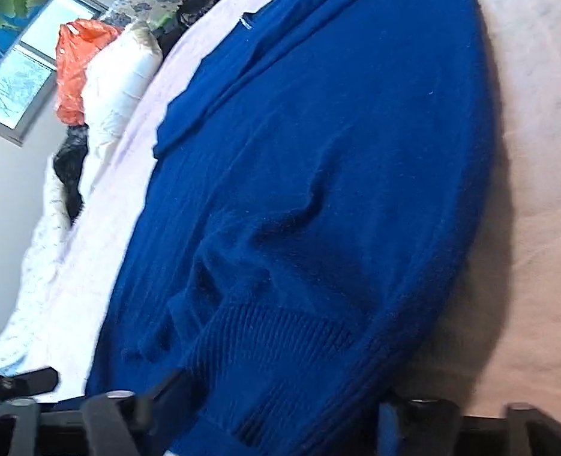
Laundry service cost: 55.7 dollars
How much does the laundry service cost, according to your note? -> The laundry service costs 55.7 dollars.
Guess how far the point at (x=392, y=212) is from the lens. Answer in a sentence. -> The point at (x=392, y=212) sits about 0.183 m away.
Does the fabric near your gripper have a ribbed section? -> Yes, part of the fabric near the gripper has a ribbed knit.
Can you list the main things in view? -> Blue garment, pale surface, plastic bags, dark gripper parts
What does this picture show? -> A dark blue knit garment is spread out on a pale surface, with some bags in the background and dark gripper parts along the bottom edge.
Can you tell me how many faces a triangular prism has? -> Five faces
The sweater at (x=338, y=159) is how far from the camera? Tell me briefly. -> Around 0.231 m.
